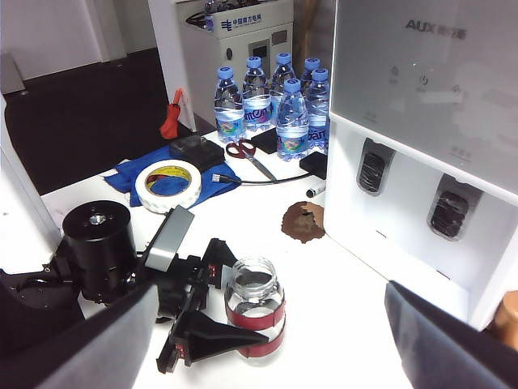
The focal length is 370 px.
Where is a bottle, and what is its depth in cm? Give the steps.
Position in the image: (292, 115)
Edge pixels: (292, 79), (292, 158)
Size in the image = 158 - 79 = 79 px
Actual size ≈ 16.0 cm
Depth = focal length · actual size / size in the image = 370 · 16.0 / 79 = 74.9 cm
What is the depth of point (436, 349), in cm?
8.3
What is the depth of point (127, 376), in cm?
9.2
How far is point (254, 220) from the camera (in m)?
0.644
